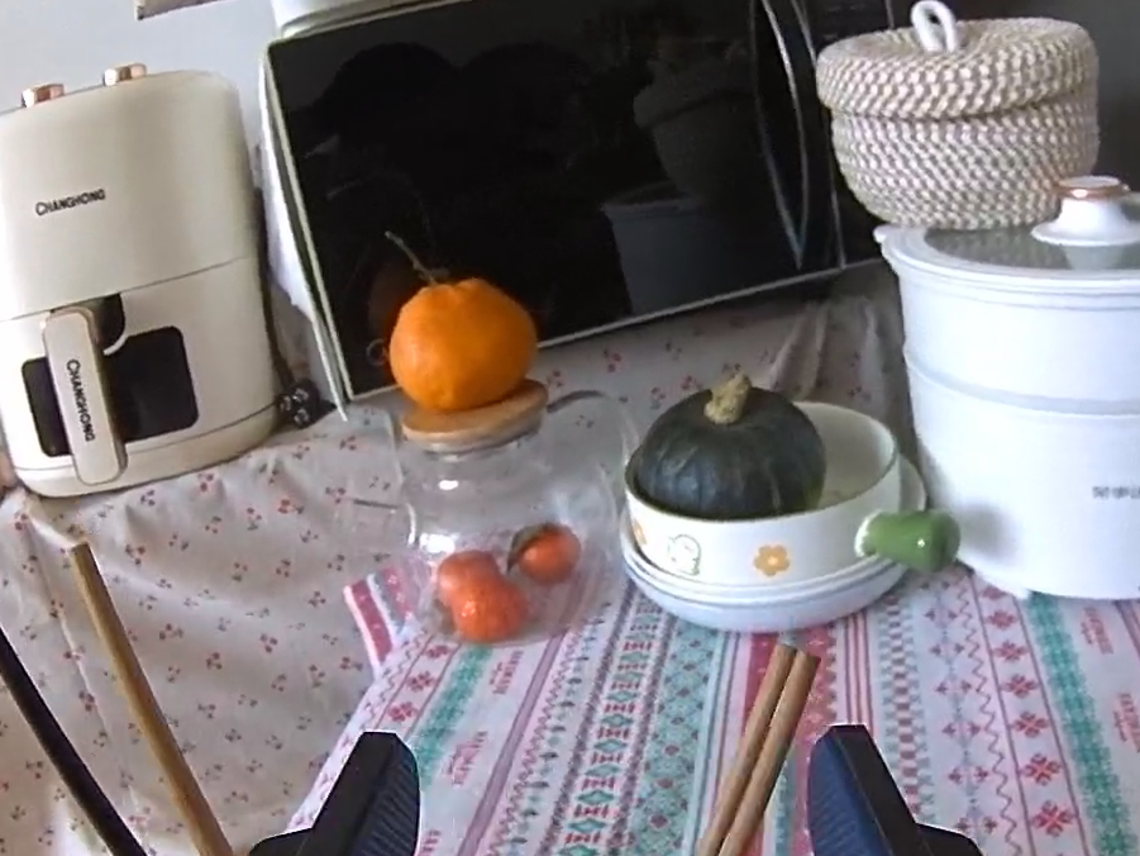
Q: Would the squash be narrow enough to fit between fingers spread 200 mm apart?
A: Yes
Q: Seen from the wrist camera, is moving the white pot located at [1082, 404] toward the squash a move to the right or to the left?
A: left
